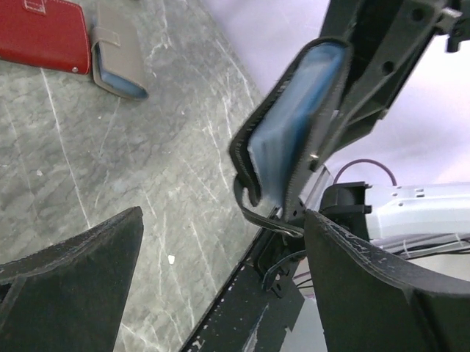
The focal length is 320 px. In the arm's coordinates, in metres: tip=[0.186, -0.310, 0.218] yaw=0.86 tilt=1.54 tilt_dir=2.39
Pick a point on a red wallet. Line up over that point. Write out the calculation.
Red wallet: at (29, 32)
Going straight down, the gripper lands at: (60, 298)
Error right in the image ≈ -0.118 m
Error up in the image ≈ 0.224 m
Image right, in the arm's axes = (cos(yaw), sin(yaw)) = (cos(0.86), sin(0.86)) = (0.652, 0.758)
Image up, in the arm's axes = (-sin(yaw), cos(yaw)) = (-0.758, 0.652)
Move = error right · image right + error up · image up = -0.118 · (0.652, 0.758) + 0.224 · (-0.758, 0.652) = (-0.247, 0.057) m
New position = tip + move = (0.186, -0.310) + (-0.247, 0.057) = (-0.061, -0.253) m
Distance to move = √((-0.247)² + 0.057²) = 0.253 m
Lined up before moving (within 0.02 m)? 0.253 ≥ 0.02, so no
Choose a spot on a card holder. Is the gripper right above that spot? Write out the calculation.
Card holder: at (116, 48)
Going straight down, the gripper lands at: (60, 298)
Error right in the image ≈ -0.042 m (as if seen from straight overhead; perspective puts the point's pixel right of the landing spot)
Error up in the image ≈ 0.268 m
Image right, in the arm's axes = (cos(yaw), sin(yaw)) = (cos(0.86), sin(0.86)) = (0.652, 0.758)
Image up, in the arm's axes = (-sin(yaw), cos(yaw)) = (-0.758, 0.652)
Move = error right · image right + error up · image up = -0.042 · (0.652, 0.758) + 0.268 · (-0.758, 0.652) = (-0.231, 0.143) m
New position = tip + move = (0.186, -0.310) + (-0.231, 0.143) = (-0.045, -0.167) m
Distance to move = √((-0.231)² + 0.143²) = 0.272 m
Lined up (within 0.02 m)? 0.272 ≥ 0.02, so no
